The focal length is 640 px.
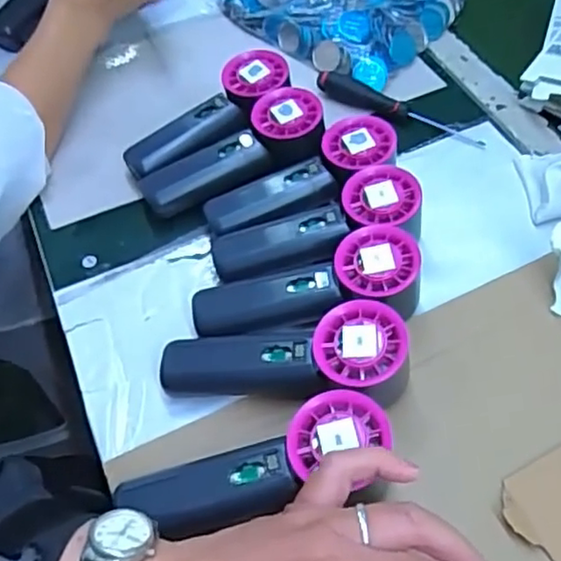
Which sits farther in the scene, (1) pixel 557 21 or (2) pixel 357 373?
(1) pixel 557 21

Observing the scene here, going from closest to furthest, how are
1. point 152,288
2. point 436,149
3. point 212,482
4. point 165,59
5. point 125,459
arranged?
point 212,482, point 125,459, point 152,288, point 436,149, point 165,59

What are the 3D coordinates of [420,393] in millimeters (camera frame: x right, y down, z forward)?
(92, 74, 416)

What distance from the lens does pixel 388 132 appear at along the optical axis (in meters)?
0.488

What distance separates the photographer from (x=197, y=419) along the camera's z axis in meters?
0.423

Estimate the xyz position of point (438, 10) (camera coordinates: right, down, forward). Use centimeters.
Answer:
(16.4, -28.0, 64.1)

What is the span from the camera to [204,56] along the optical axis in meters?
0.648

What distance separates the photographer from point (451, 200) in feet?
1.713

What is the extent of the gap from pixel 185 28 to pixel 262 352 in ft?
1.380

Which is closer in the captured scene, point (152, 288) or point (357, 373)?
point (357, 373)

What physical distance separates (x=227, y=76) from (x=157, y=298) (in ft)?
0.664

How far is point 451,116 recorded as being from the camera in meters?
0.581

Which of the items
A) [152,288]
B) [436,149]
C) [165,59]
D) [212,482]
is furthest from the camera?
[165,59]

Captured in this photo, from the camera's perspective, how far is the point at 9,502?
0.316 meters

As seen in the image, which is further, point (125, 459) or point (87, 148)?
point (87, 148)

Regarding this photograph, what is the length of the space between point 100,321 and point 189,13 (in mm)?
390

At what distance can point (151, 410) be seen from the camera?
1.406 feet

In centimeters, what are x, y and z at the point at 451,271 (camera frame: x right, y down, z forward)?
(13.1, -0.7, 47.9)

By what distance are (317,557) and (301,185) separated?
0.961 feet

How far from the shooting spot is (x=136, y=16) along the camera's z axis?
0.684 meters

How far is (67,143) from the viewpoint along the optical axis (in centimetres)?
60.0

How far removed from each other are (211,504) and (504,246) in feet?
0.947

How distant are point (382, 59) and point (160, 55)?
22.8cm
